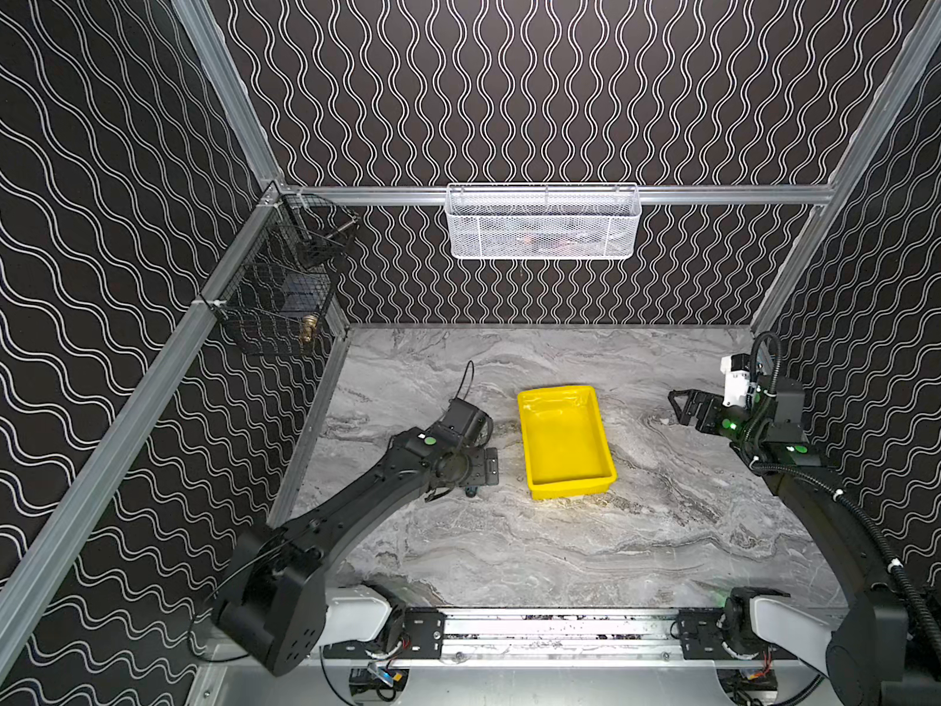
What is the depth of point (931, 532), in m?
0.712
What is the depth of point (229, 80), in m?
0.772
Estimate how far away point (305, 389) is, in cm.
109.3
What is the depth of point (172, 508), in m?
0.687
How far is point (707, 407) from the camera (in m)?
0.734
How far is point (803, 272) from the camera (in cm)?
108.1
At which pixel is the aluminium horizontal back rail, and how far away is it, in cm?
(288, 195), 92.8 cm
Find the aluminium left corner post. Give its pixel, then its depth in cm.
(207, 40), 72.2 cm
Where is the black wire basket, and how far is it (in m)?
(280, 290), 0.935 m
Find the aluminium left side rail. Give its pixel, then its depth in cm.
(174, 382), 63.6 cm
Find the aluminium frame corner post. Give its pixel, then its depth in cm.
(903, 63), 76.2 cm
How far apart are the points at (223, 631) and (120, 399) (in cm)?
36.2
